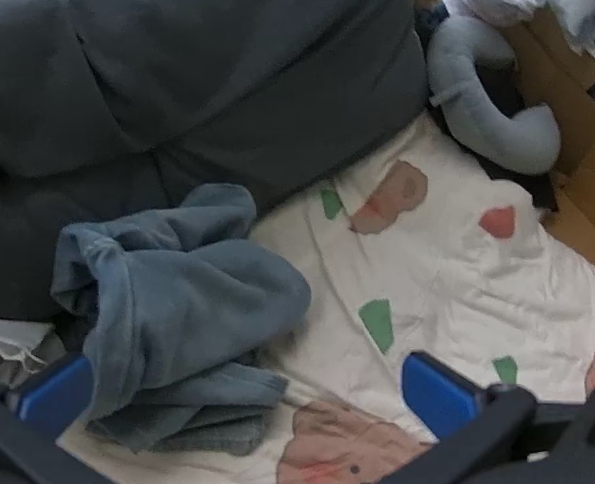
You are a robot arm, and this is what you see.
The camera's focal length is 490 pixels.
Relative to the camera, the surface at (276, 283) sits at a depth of 23.0 in.
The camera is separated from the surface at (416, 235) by 29.3 in.
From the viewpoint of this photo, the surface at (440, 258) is 28.5 in away.
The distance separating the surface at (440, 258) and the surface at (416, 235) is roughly 2.1 in.
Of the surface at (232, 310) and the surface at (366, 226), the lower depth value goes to the surface at (232, 310).
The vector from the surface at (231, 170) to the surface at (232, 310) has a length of 8.4 in.
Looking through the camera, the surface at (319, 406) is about 22.8 in away.
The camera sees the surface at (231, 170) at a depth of 25.5 in.
